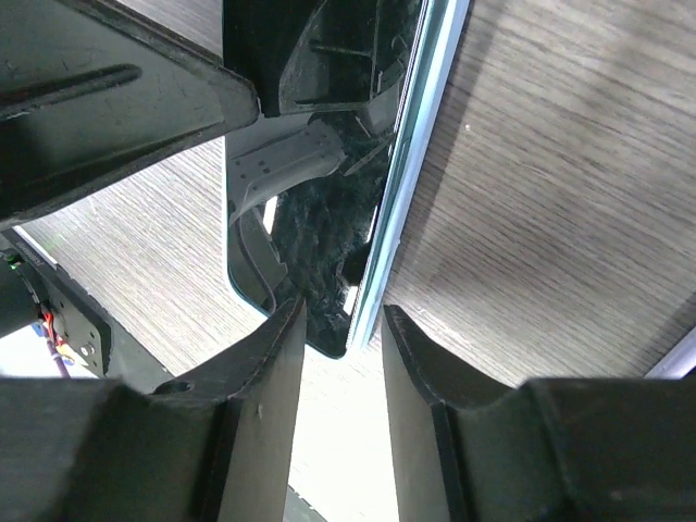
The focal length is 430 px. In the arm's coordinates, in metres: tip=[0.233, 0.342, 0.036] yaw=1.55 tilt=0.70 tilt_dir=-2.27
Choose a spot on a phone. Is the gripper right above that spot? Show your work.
Phone: at (349, 81)
Spot straight below the gripper: (365, 293)
Offset right in the image ≈ -0.005 m
Offset up in the image ≈ 0.074 m
Image right, in the arm's axes = (cos(yaw), sin(yaw)) = (cos(1.55), sin(1.55)) = (0.021, 1.000)
Image up, in the arm's axes = (-sin(yaw), cos(yaw)) = (-1.000, 0.021)
Move = offset right × image right + offset up × image up = -0.005 × (0.021, 1.000) + 0.074 × (-1.000, 0.021) = (-0.074, -0.003) m
New position = tip + move = (0.233, 0.342) + (-0.074, -0.003) = (0.159, 0.339) m
Distance to move = √((-0.074)² + (-0.003)²) = 0.074 m
Lined up (within 0.02 m)? 0.074 ≥ 0.02, so no
